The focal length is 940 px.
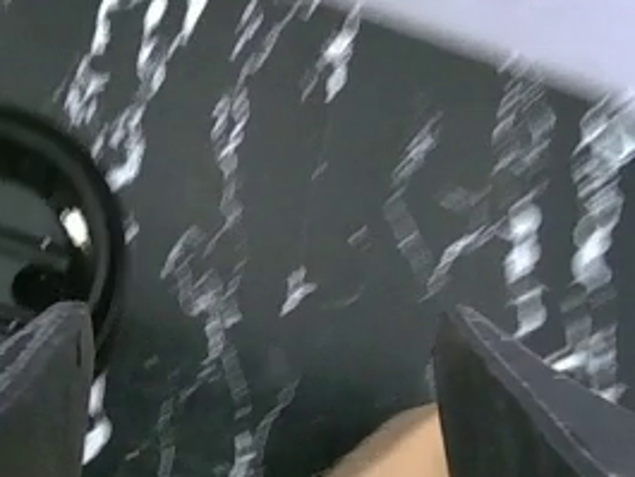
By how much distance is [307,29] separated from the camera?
398mm

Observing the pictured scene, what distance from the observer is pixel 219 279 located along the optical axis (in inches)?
14.15

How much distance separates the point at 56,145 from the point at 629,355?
26.6 centimetres

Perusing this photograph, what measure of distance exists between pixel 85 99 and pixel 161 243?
6.4 centimetres

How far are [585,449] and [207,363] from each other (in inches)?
10.57

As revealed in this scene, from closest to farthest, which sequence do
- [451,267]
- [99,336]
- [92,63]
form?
[99,336] → [92,63] → [451,267]

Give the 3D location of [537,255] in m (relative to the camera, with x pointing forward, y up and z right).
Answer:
(0.405, -0.007, 0.094)

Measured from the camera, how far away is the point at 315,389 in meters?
0.360

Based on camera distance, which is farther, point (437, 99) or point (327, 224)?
point (437, 99)

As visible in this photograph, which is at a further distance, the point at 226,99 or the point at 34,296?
the point at 226,99

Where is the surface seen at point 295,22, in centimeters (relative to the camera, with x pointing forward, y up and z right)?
(39.7, 9.2, -0.9)

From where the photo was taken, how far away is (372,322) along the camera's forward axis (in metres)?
0.375

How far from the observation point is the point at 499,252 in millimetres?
400

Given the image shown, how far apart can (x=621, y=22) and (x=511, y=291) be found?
0.390 ft

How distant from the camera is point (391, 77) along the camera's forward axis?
405mm

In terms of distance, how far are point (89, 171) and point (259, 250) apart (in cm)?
12.2

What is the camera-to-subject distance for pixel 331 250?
0.377 meters

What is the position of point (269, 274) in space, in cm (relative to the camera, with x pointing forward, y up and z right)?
(36.6, -1.4, -1.9)

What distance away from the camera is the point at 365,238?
38.2cm

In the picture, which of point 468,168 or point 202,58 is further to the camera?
point 468,168

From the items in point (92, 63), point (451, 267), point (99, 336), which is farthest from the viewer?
point (451, 267)

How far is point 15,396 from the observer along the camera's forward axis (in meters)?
0.104
